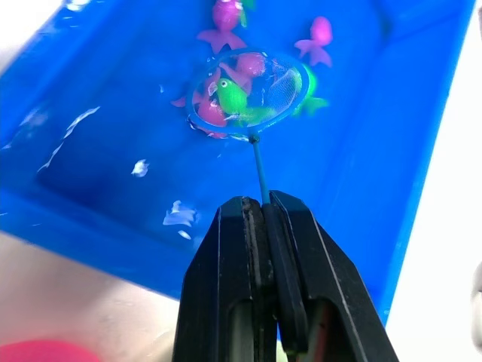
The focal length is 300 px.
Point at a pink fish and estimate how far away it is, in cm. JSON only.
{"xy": [321, 35], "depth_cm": 22.5}
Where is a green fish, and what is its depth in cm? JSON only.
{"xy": [233, 98], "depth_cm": 17.5}
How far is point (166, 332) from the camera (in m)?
0.17
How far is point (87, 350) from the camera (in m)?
0.15
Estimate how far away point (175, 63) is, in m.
0.17
